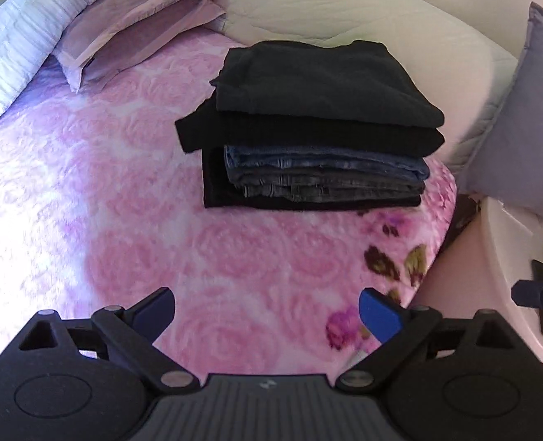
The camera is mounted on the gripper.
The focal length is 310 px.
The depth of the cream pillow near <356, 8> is 52.9 cm.
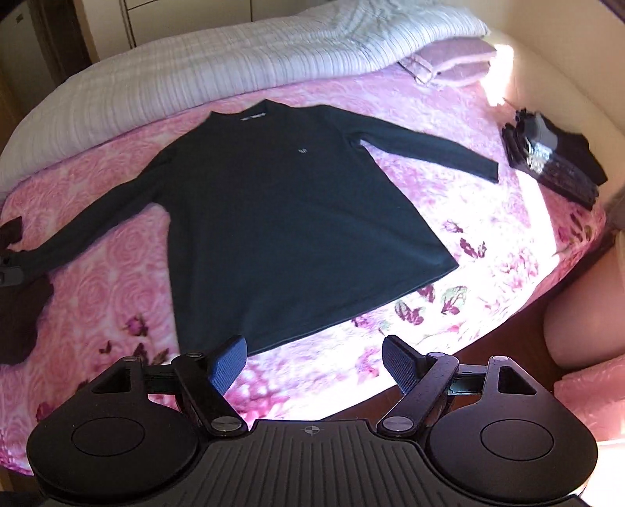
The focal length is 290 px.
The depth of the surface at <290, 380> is 38.0 cm.
